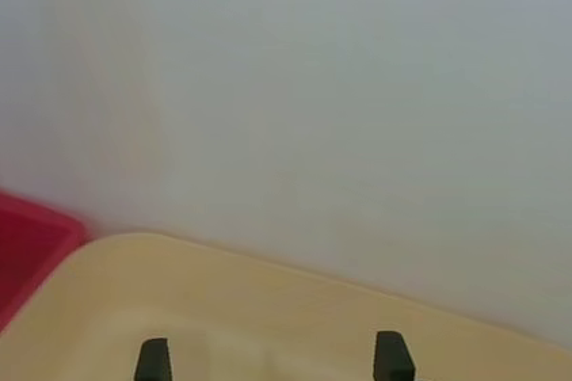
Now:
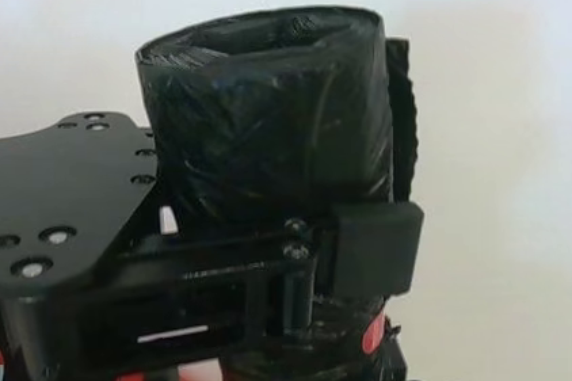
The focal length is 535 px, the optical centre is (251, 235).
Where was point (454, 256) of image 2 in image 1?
[322, 7]
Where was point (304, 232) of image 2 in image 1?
moved
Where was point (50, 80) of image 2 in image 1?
out of view
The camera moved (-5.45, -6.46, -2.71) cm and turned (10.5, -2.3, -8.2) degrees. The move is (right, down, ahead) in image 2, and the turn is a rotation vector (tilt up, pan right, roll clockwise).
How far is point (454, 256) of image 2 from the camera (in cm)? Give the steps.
Same point in image 1: (322, 7)
Lens distortion: small
Without the rotation = (322, 7) rotated by (-10.5, 2.3, 8.2) degrees = (363, 127)
Disparity in y = 127 − 256 = -129 px
Pixels from centre = 127 − 235 = -108 px
Depth = (focal length × move down − pixels from centre × move ahead) ÷ disparity = (535 × (-6.46) − (-108) × (-2.71)) ÷ (-129) = (-3456.1 − 292.68) ÷ (-129) = -3748.78 ÷ (-129) = 29.1 cm
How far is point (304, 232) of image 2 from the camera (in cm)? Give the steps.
Same point in image 1: it moved, so can't triangulate
Depth ≈ 10.6 cm
